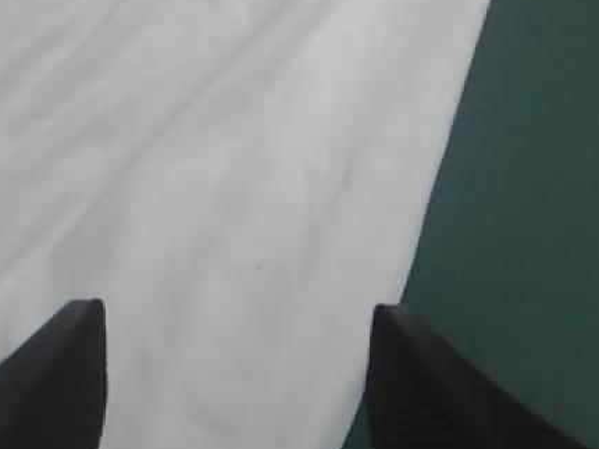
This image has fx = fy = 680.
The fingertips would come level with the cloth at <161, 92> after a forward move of 20.6 cm.
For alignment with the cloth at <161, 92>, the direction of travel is left.
